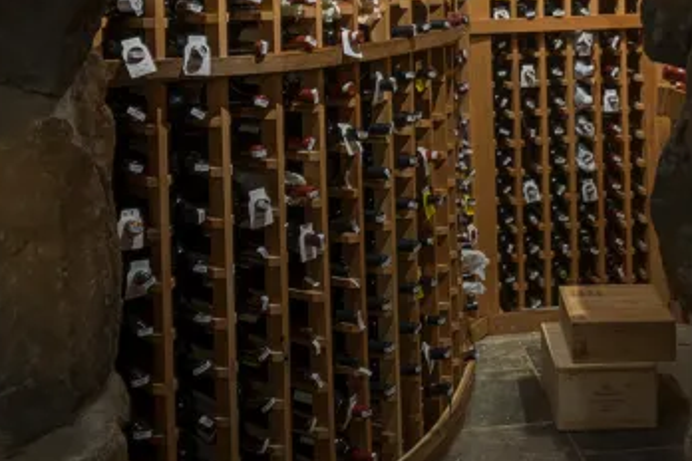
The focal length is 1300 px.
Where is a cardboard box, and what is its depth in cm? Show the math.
Location: (617, 322)
Edge pixels: (559, 310), (673, 334)
Size in the image = √((673 - 559)² + (334 - 310)²) = 116 px
Physical size ≈ 33.8 cm
Distance = focal length · physical size / size in the image = 1300 · 33.8 / 116 = 378.8 cm
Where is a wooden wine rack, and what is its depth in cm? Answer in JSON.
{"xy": [295, 82], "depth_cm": 318.4}
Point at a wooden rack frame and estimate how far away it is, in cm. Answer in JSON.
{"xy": [559, 8], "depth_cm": 487.4}
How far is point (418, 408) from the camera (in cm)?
352.1
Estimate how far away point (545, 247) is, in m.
4.752
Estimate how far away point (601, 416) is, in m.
3.765
